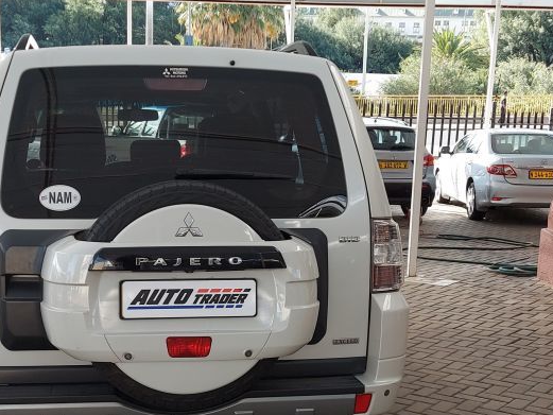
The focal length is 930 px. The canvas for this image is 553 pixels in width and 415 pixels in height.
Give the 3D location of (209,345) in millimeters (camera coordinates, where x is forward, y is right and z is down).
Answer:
(3594, -258, 534)

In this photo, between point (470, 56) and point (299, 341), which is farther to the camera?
point (470, 56)

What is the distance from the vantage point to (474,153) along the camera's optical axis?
1556 cm

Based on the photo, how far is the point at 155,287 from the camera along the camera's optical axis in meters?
3.55

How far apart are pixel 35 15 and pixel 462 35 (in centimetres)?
3238

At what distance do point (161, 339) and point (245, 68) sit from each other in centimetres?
128

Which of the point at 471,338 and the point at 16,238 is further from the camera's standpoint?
the point at 471,338

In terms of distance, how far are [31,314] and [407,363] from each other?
386cm

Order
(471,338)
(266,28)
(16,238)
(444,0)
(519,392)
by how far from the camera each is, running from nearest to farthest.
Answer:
(16,238)
(519,392)
(471,338)
(444,0)
(266,28)

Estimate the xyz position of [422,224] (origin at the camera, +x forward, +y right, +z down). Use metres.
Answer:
(14.82, 2.29, 0.27)

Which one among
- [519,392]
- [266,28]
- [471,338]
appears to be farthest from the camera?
[266,28]

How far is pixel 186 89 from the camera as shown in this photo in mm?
4053

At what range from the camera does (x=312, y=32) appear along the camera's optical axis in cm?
7955

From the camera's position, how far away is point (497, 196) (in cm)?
1451

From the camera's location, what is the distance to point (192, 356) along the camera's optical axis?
360 centimetres

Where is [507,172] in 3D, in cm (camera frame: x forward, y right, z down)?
(1446, 350, -52)

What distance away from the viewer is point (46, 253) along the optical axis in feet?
11.7

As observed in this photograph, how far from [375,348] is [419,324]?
14.1 ft

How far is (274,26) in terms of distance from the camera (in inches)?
1805

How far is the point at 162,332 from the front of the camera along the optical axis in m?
3.55

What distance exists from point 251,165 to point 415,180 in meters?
6.39

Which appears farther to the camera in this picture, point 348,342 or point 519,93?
point 519,93

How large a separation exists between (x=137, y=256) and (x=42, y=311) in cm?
44
